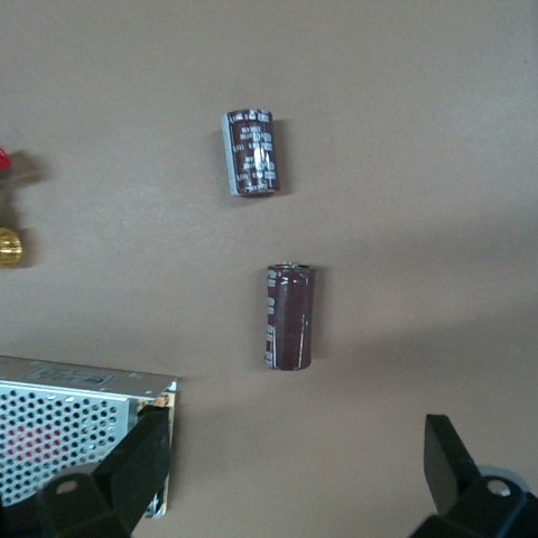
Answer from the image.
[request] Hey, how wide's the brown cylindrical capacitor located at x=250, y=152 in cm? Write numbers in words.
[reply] three centimetres
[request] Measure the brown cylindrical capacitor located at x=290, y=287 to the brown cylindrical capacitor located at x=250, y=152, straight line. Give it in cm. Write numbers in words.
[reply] eight centimetres
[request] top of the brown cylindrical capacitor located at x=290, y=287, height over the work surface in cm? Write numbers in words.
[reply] three centimetres
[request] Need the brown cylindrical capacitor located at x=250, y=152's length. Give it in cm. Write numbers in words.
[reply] five centimetres
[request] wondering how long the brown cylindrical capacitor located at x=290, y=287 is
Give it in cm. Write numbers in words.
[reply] six centimetres
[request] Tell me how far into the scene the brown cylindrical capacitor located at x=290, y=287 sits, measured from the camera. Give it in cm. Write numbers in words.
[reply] twenty-five centimetres
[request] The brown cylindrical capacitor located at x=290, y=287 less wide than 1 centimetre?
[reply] no
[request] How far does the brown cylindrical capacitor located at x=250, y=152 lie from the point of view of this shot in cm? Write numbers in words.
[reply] twenty-four centimetres
